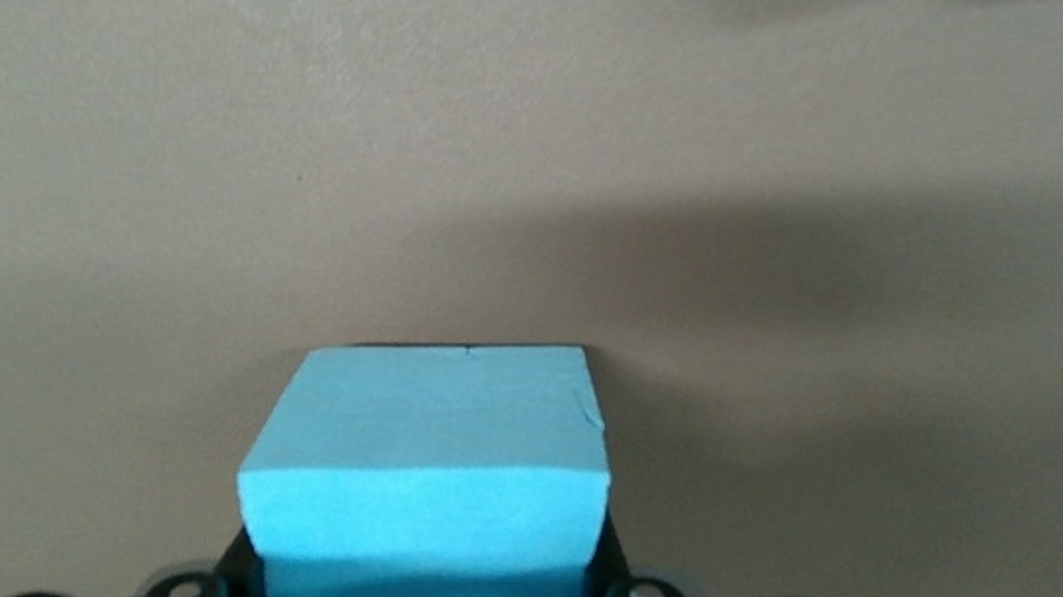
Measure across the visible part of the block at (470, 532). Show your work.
Physical span ≈ 5.8 cm
Endpoints: (248, 532), (599, 532)
Apparent span = 599 - 248 = 351 px
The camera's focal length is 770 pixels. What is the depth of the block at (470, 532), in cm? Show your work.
Distance from the camera = focal length * physical span / apparent span = 770 * 5.8 / 351 = 12.7 cm
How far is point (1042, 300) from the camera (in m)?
0.169
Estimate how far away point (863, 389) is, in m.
0.178
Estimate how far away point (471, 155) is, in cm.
18.6
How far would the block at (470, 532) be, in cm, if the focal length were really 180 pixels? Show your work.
Distance from the camera = focal length * physical span / apparent span = 180 * 5.8 / 351 = 3.0 cm
